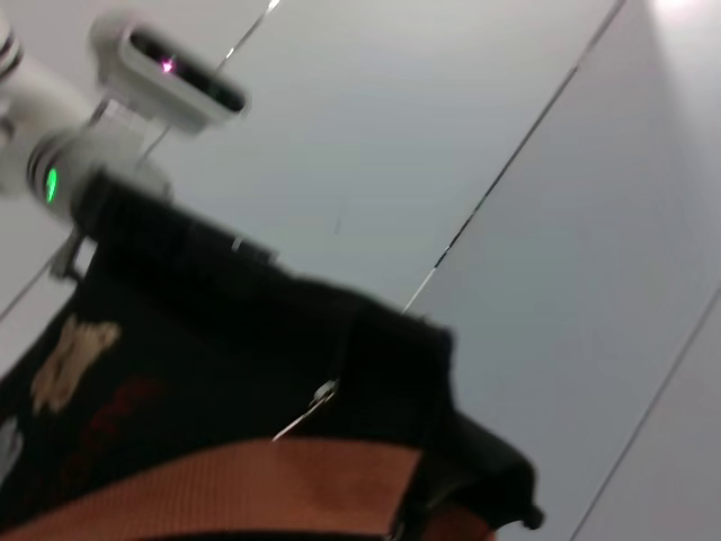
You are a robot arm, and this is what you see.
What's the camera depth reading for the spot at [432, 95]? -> I'd estimate 834 mm.
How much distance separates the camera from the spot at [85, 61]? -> Roughly 747 mm from the viewpoint.
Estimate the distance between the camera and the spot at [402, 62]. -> I'd say 838 mm.
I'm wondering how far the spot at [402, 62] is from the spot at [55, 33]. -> Best guess: 389 mm.
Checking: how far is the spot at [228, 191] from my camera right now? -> Estimated at 810 mm.
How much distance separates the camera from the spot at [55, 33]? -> Around 733 mm.
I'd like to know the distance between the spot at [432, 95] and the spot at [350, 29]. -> About 127 mm apart.
